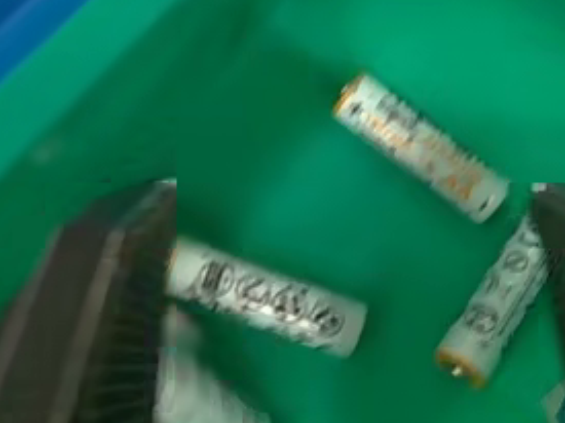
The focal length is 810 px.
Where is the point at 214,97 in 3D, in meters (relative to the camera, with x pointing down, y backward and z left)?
(-0.030, -0.211, 0.018)

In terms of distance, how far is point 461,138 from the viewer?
226 mm

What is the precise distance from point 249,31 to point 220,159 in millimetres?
34

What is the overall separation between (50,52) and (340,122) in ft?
0.342

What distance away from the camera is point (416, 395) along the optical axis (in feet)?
0.688

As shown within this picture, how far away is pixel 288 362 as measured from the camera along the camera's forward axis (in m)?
0.205

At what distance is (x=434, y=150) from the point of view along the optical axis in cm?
21.8

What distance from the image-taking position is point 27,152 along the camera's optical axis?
0.130 meters

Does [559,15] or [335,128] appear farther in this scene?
[335,128]

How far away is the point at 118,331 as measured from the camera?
0.071 m

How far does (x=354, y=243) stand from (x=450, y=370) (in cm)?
4.0

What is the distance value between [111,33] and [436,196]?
116 mm

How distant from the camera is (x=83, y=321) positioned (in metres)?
0.068

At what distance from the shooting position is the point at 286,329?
0.200 meters

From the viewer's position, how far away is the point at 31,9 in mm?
147

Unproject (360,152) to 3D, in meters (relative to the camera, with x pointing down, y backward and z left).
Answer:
(-0.016, -0.224, -0.021)

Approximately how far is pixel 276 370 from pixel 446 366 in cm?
4.4

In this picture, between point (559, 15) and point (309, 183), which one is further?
point (309, 183)

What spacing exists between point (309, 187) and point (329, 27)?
0.044m

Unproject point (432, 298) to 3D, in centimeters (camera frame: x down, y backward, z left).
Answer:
(2.3, -21.8, -3.9)
